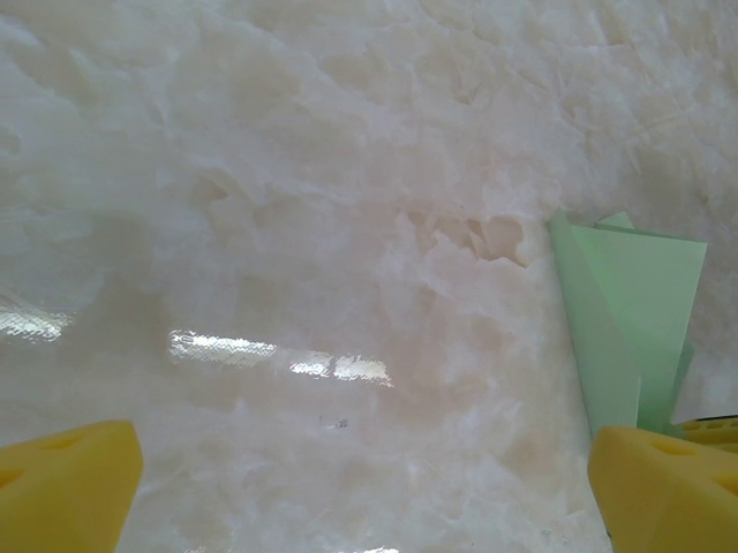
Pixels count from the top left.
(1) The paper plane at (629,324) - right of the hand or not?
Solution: yes
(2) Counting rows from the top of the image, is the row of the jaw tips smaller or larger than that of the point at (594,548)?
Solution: smaller
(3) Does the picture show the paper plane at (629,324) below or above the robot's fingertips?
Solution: above
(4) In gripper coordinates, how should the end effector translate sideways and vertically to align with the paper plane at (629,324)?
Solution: 14.2 centimeters right, 5.6 centimeters down
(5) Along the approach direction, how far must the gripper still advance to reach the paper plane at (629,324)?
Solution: approx. 14.0 centimeters
